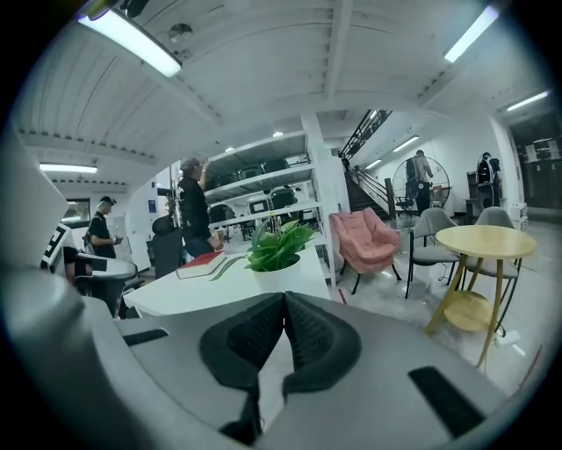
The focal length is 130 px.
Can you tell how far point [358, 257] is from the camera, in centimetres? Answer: 128.4 centimetres
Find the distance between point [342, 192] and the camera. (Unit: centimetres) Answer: 348.2 centimetres
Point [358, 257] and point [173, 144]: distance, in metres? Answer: 3.843 metres
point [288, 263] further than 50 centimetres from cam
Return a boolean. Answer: false
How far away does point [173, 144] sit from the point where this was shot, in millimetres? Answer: 2048 millimetres
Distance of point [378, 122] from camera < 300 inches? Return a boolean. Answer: true
